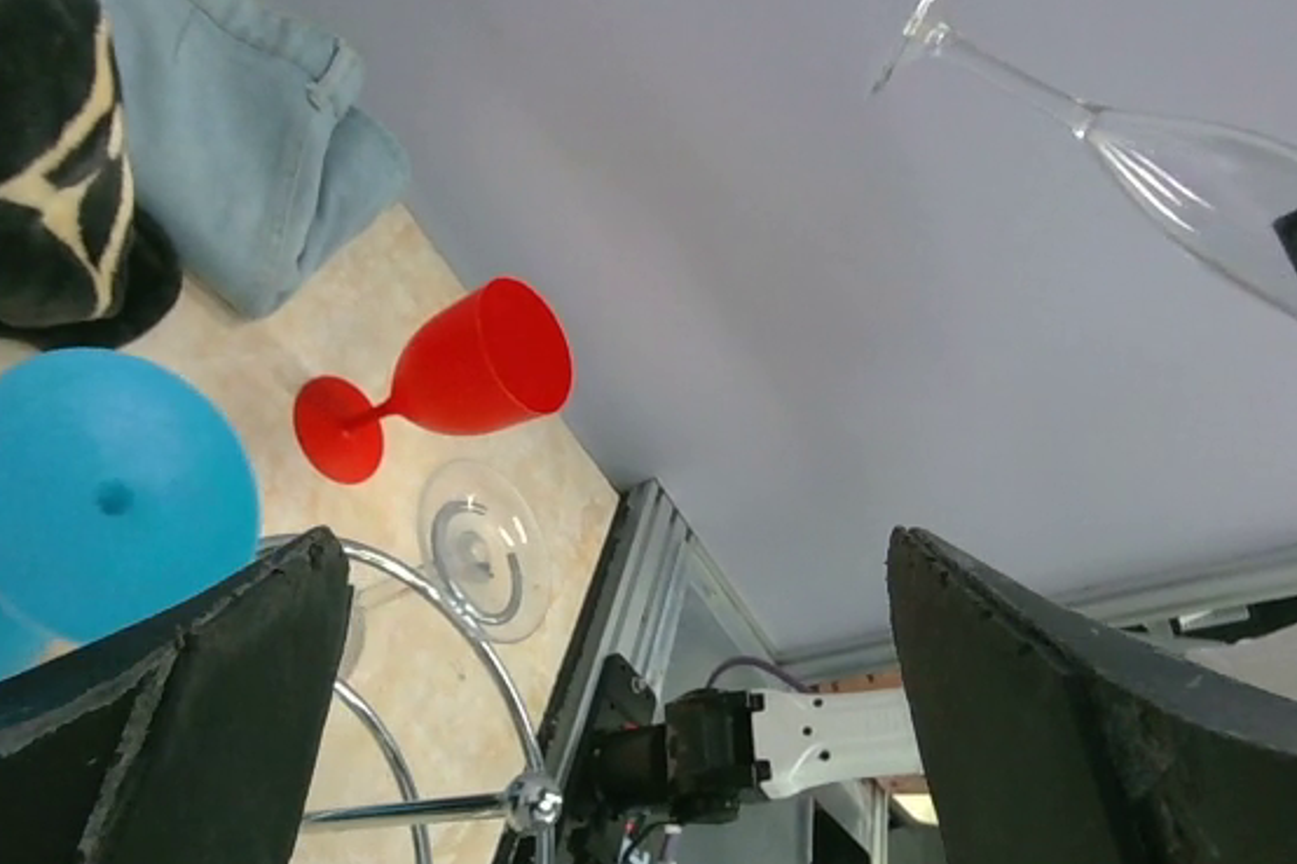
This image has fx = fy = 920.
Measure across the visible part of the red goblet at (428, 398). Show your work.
Real size ≈ 18.4 cm
Edges: (313, 463), (561, 325)
Apparent size = √((561 − 313)² + (463 − 325)²) = 284 px
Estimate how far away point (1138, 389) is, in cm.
75.5
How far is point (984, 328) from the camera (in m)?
0.755
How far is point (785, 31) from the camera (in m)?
0.655
